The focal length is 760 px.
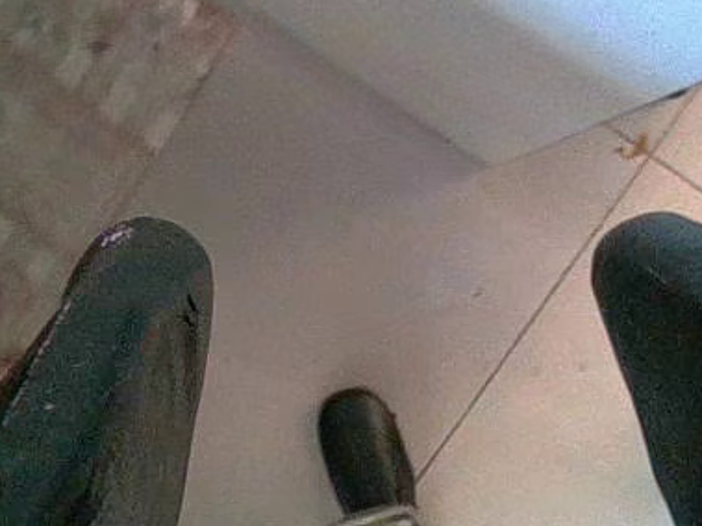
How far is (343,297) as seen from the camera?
0.656 meters

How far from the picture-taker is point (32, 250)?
0.664 m

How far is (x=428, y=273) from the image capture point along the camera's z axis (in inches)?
25.60

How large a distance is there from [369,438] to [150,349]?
58.2 cm

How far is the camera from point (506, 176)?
0.641 metres

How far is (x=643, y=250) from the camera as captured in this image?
0.093 meters

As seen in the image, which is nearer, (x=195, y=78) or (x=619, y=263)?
(x=619, y=263)

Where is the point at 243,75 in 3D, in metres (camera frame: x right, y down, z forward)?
(-0.093, -0.163, 0.648)

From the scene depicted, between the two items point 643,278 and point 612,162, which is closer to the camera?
point 643,278

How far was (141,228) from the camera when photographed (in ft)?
0.310

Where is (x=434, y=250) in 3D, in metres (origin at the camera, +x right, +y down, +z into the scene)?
(0.071, -0.011, 0.648)

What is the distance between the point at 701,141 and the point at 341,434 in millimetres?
391

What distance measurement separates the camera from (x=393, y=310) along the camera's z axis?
0.654 m

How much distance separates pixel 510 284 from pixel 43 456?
1.998ft

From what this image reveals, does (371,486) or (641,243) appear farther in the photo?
(371,486)

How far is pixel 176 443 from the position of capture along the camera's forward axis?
0.285 ft

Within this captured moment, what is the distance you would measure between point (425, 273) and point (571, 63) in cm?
40.0

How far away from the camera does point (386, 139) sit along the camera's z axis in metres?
0.643

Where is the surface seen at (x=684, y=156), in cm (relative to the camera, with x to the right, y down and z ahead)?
(28.3, -9.1, 63.5)

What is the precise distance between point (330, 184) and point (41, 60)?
0.272 m

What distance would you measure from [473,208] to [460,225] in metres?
0.018
